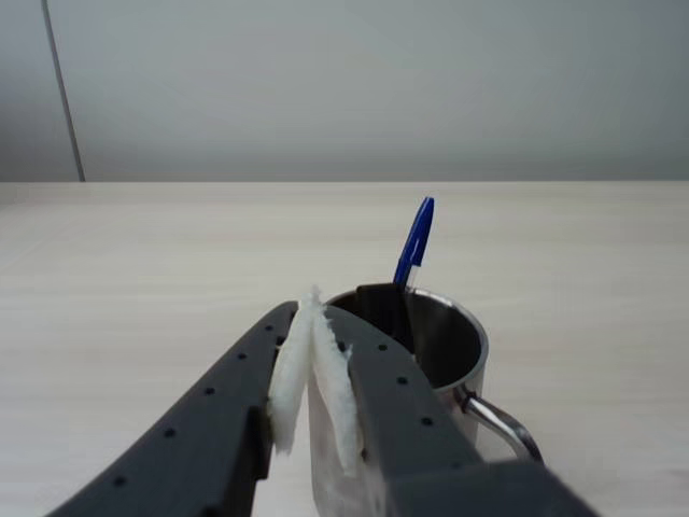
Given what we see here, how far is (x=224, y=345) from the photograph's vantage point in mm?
371

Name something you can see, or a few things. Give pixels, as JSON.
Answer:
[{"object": "blue pen", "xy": [413, 241]}]

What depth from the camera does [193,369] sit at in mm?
346
